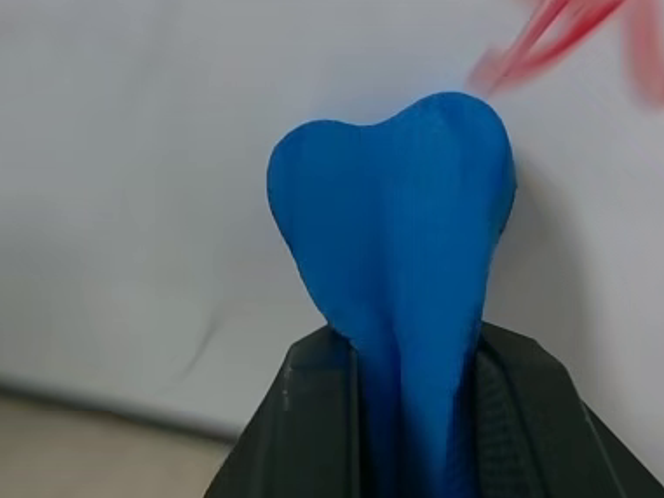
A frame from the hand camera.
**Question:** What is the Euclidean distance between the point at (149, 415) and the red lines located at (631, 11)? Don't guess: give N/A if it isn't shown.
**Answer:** 113 millimeters

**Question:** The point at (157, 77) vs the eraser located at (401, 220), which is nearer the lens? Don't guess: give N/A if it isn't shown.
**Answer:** the eraser located at (401, 220)

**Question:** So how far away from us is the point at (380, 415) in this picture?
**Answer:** 81 millimeters

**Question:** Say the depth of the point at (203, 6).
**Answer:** 106 millimeters

